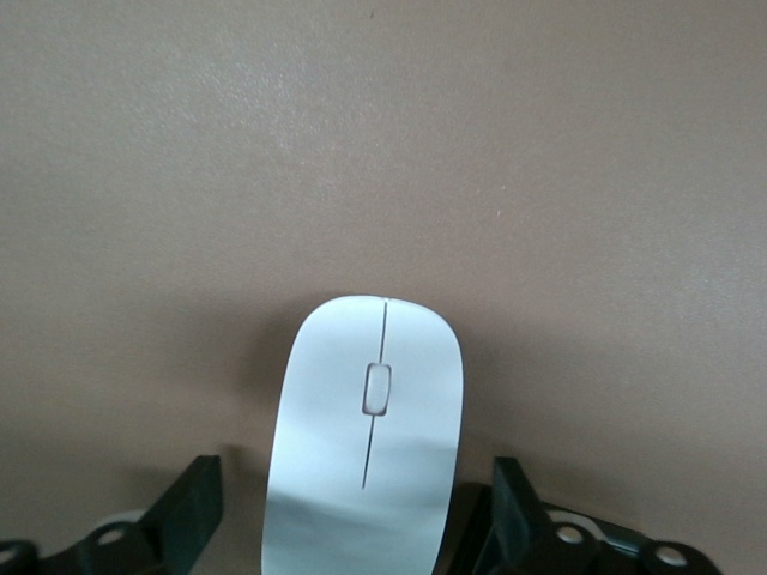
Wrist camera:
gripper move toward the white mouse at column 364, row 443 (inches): right: 0.1, then up: 0.6, then back: 0.6
